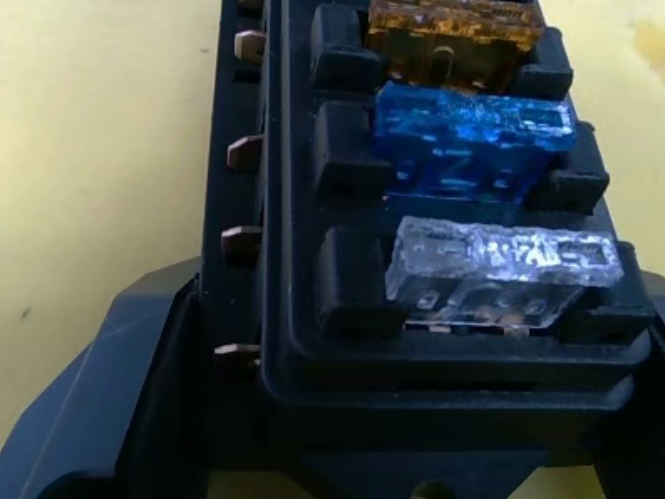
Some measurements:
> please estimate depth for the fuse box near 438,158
7.3cm
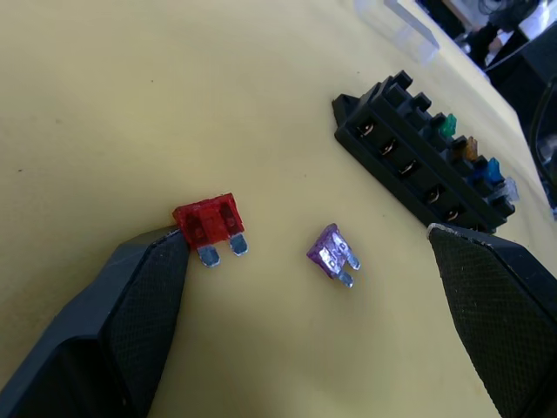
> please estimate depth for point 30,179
8.1cm
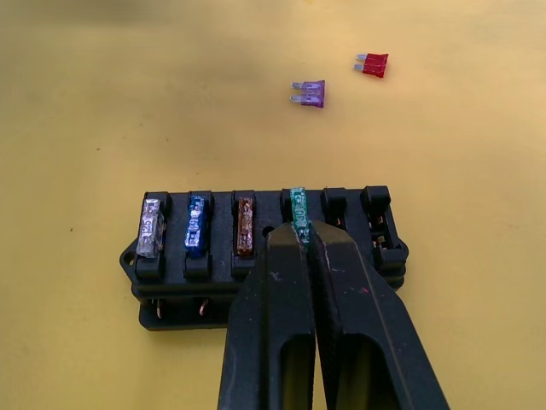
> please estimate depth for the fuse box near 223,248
11.5cm
